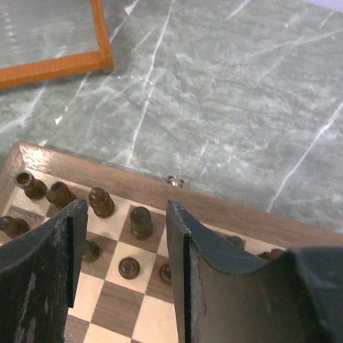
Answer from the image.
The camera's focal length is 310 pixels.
How far from the tips of my gripper is the board near (116, 174)? 10.8 cm
